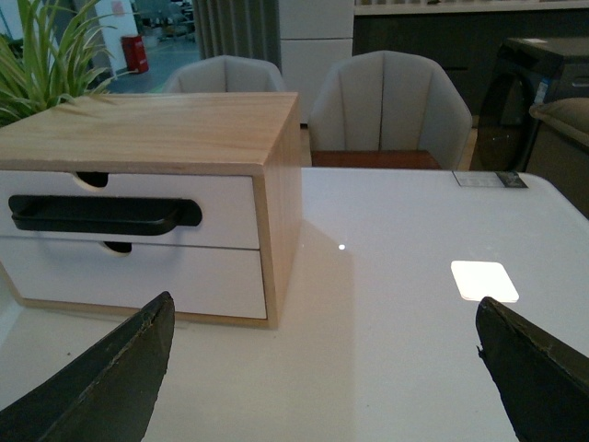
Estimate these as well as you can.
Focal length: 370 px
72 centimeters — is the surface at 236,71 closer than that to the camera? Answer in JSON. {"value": false}
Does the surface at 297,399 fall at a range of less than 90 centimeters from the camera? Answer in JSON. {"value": true}
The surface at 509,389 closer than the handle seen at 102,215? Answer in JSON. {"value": true}
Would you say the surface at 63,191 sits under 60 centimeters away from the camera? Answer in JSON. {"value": true}
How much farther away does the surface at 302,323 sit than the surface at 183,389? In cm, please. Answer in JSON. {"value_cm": 7.0}
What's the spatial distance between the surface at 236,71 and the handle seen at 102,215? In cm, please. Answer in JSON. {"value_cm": 91.6}
